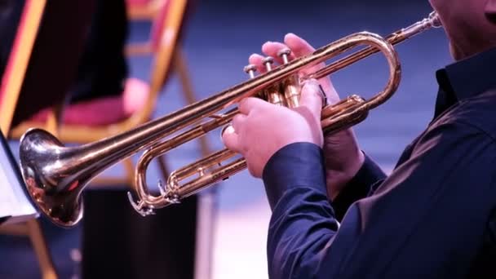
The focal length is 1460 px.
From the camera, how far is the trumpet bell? Approximately 6.0 ft.
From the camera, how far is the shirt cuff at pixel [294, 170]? Approximately 5.2 ft.
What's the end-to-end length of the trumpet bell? close to 0.4 ft
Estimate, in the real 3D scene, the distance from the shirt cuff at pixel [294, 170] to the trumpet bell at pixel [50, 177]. Just about 1.3 ft.
